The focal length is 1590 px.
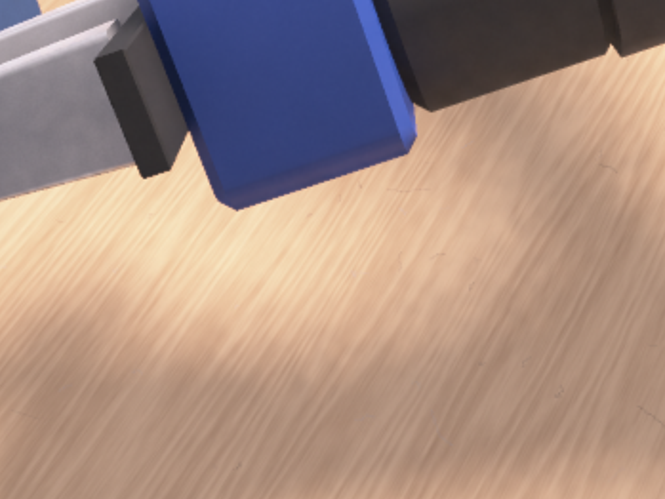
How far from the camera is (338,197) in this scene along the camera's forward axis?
457 millimetres

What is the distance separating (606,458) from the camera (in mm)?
378

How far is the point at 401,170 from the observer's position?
46.2 cm

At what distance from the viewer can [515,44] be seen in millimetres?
310

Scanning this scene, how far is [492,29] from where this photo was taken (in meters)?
0.306

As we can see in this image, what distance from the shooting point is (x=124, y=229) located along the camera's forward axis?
45.9cm

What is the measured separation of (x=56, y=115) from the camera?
0.298 metres

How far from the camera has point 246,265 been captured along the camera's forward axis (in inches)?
17.40

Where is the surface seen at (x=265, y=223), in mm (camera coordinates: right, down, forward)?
(-19, -7, 453)

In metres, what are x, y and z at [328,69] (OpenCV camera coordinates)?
(-0.001, -0.034, 0.298)

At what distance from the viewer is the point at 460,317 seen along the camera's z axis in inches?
16.44
